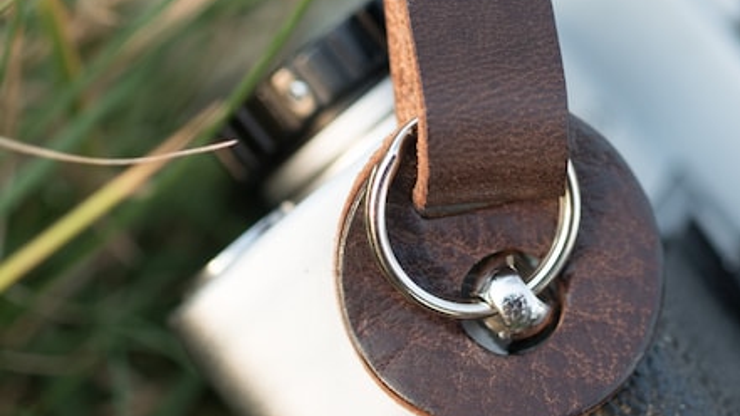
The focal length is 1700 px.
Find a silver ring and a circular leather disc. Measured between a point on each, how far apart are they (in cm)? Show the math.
Silver ring: pixel (443, 302), depth ≈ 13.0 cm
Circular leather disc: pixel (443, 264), depth ≈ 13.4 cm
Difference in the image plane ≈ 0.3 cm
Depth difference = 13.4 − 13.0 = 0.4 cm
Distance = √(difference in the image plane² + depth difference²) = √(0.3² + 0.4²) = 0.5 cm
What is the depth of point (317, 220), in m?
0.137
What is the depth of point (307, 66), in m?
0.146
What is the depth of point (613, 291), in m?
0.136
